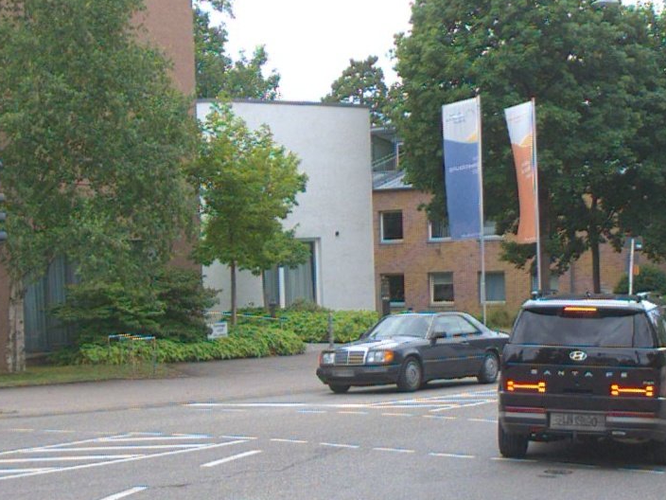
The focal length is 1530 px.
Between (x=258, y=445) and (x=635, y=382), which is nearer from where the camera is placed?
(x=635, y=382)

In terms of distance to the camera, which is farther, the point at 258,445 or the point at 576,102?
the point at 576,102

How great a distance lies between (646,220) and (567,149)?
4.67 m

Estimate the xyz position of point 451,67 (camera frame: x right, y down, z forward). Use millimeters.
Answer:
(3744, -5450, 48407)

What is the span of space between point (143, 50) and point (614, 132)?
2258 cm

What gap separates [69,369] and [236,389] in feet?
23.1

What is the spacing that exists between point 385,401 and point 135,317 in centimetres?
1226

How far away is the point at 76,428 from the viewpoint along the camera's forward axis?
1998cm

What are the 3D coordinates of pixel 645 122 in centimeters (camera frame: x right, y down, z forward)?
(1049, -407, 5155)

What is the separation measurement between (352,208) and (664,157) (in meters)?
10.9

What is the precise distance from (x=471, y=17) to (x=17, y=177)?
927 inches

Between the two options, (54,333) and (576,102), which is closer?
(54,333)

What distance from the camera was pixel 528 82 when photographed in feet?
163

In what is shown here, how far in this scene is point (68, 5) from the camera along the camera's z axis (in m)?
29.0

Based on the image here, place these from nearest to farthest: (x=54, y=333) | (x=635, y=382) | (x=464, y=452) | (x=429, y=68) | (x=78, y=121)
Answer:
(x=635, y=382)
(x=464, y=452)
(x=78, y=121)
(x=54, y=333)
(x=429, y=68)

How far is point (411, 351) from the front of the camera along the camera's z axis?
26.8 meters

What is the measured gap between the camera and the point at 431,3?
1956 inches

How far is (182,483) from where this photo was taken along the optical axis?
13699 millimetres

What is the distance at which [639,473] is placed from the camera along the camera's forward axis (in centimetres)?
1505

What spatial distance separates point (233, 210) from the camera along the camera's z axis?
124 ft

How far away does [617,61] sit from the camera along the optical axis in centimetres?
5089

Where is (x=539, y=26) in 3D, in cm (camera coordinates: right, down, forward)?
(656, -672, 4886)

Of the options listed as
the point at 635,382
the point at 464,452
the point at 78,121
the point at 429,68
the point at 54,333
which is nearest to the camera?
the point at 635,382
